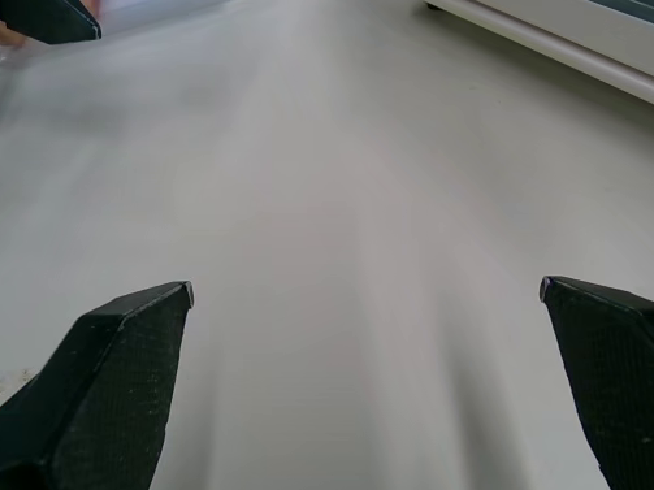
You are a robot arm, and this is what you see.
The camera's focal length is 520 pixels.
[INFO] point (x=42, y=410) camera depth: 6.1 cm
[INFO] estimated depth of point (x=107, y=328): 7.3 cm
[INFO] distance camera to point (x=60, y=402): 6.2 cm
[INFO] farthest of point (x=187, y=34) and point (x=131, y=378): point (x=187, y=34)
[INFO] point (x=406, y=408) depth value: 14.8 cm
